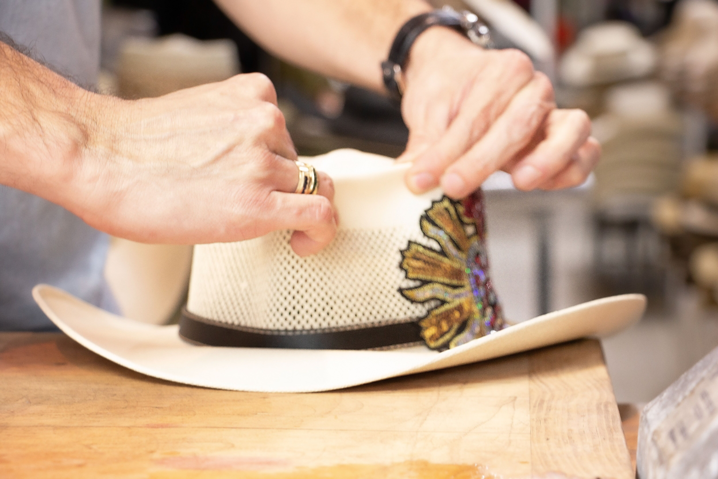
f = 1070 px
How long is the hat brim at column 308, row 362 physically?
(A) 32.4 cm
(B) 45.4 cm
A

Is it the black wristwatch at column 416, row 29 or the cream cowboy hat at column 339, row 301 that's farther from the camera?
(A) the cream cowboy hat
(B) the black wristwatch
B

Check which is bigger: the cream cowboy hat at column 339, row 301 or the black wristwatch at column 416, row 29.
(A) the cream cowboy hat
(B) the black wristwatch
A

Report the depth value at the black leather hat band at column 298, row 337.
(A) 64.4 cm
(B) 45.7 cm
A

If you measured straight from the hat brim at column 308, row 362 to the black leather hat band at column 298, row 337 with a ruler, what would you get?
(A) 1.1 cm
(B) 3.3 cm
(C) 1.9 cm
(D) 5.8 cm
B

